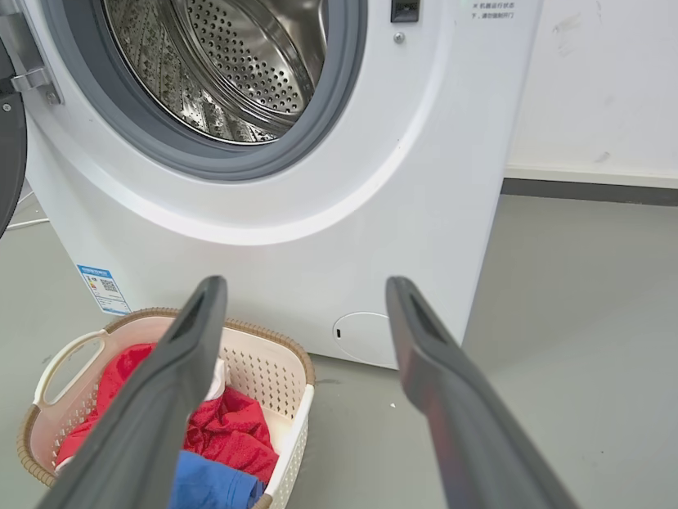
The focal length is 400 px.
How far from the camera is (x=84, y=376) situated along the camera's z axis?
46.9 centimetres

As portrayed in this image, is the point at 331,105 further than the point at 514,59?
Yes

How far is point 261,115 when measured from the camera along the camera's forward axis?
799mm

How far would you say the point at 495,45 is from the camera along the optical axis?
32.1 cm

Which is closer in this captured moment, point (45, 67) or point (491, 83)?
point (491, 83)

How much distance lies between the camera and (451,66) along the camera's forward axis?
1.104 ft

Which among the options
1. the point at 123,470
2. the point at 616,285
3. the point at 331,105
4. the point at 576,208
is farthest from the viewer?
the point at 576,208

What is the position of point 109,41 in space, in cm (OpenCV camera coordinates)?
(-27.4, -25.5, 46.0)

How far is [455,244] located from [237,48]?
57.4 cm

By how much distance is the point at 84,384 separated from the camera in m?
0.47

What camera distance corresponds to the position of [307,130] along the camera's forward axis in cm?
41.8

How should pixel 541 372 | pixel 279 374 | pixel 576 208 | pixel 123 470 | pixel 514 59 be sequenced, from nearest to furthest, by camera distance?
pixel 123 470, pixel 514 59, pixel 279 374, pixel 541 372, pixel 576 208

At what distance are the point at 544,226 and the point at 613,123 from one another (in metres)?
0.24

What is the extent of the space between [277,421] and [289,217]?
0.27 meters

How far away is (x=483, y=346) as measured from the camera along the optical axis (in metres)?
0.67

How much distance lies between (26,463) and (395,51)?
0.52 metres

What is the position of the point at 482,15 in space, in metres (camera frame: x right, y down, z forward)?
(0.105, -0.176, 0.311)

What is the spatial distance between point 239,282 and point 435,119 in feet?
1.09

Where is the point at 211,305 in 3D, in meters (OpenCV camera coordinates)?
(-0.031, 0.012, 0.096)

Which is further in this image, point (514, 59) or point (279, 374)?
point (279, 374)

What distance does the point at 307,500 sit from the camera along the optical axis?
488 millimetres

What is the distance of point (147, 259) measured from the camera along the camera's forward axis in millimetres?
574

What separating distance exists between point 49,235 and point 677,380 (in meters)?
1.31
